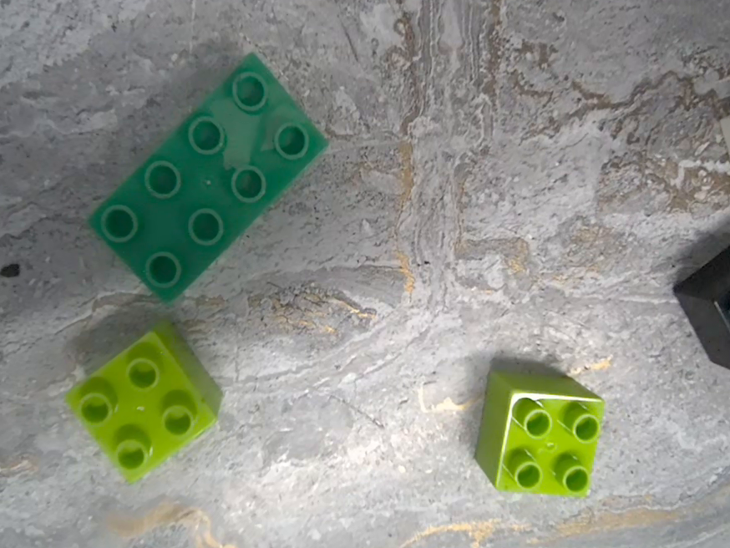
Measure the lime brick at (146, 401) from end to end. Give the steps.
Actual size ≈ 3.1 cm
Edges: (114, 358), (182, 448)
Apparent size = √((182 - 114)² + (448 - 358)²) = 113 px
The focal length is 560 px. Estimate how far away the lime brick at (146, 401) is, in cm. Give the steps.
Distance = focal length · actual size / apparent size = 560 · 3.1 / 113 = 15.4 cm
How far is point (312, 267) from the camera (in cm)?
18.1
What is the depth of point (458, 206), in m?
0.183
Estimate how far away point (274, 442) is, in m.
0.188
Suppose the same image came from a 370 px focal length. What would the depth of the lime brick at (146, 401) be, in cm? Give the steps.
Distance = focal length · actual size / apparent size = 370 · 3.1 / 113 = 10.2 cm
